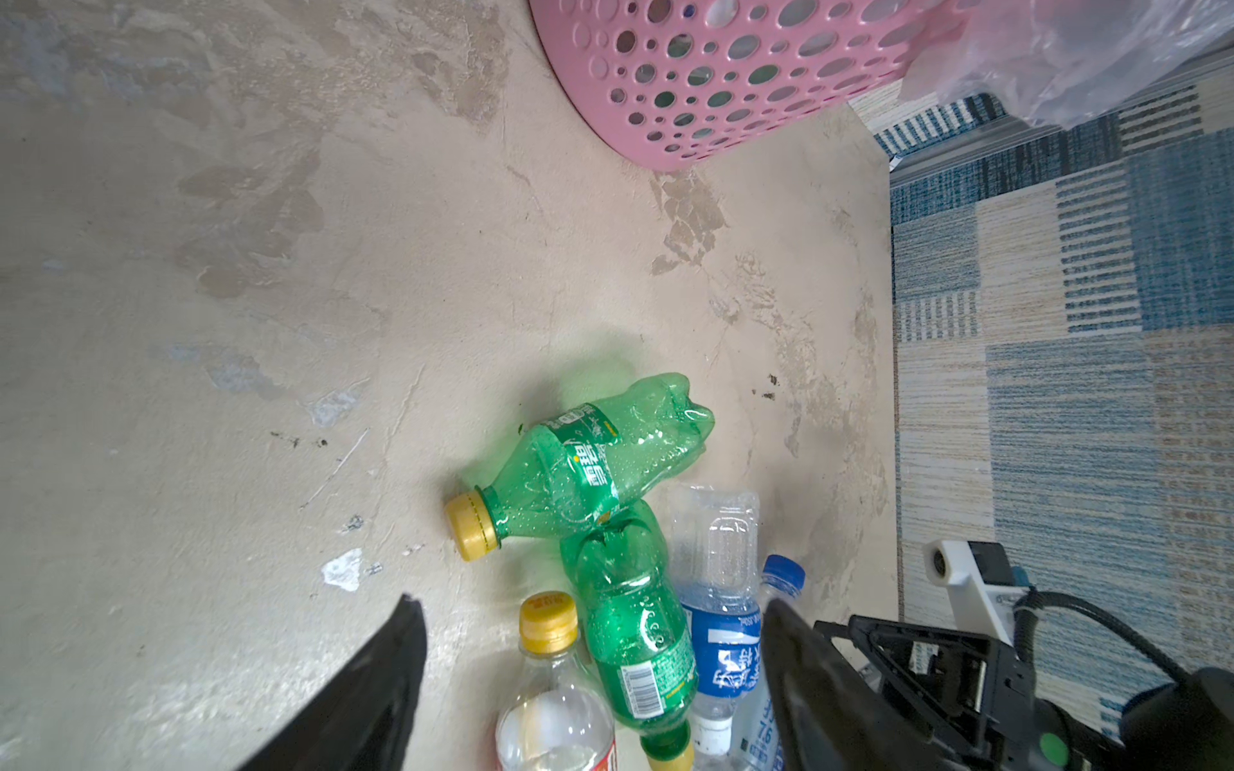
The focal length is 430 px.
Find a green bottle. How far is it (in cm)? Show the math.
Pixel: (614, 558)
Opposite edges: (591, 655), (686, 627)
Apparent size = √((686 − 591)² + (655 − 627)²) = 99 px
Real size ≈ 5.5 cm
Distance from the camera = focal length × real size ÷ apparent size = 430 × 5.5 ÷ 99 = 23.9 cm
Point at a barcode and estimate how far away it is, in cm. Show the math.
Pixel: (636, 676)
Opposite edges: (634, 665), (649, 718)
Apparent size = √((649 − 634)² + (718 − 665)²) = 55 px
Real size ≈ 3.0 cm
Distance from the camera = focal length × real size ÷ apparent size = 430 × 3.0 ÷ 55 = 23.5 cm
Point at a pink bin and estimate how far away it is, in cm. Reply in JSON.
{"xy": [683, 76], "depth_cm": 23.7}
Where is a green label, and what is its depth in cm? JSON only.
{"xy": [585, 429], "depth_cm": 22.9}
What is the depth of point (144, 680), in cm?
15.7
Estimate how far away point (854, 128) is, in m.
0.630
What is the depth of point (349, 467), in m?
0.201
